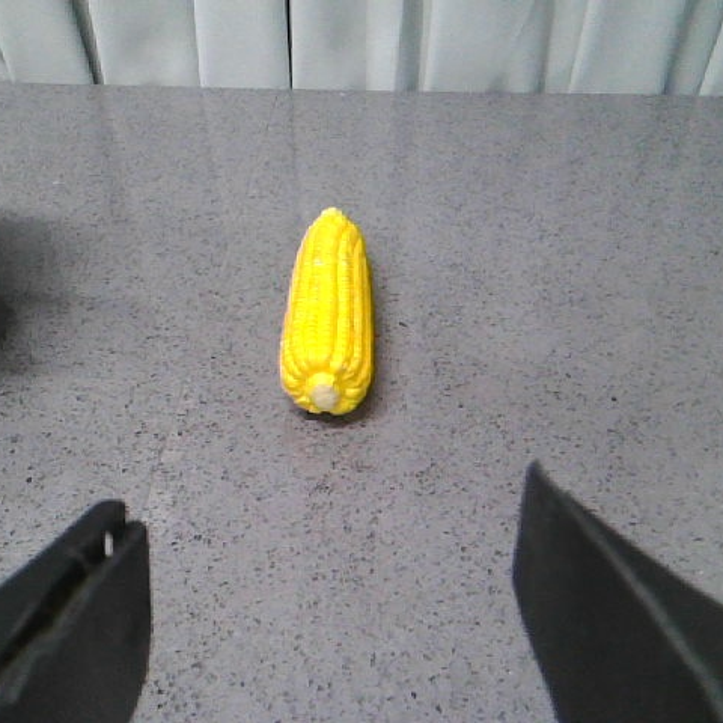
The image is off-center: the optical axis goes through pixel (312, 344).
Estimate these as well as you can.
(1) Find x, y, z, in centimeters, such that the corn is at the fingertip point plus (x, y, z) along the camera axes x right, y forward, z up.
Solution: 0.5, 26.5, 4.0
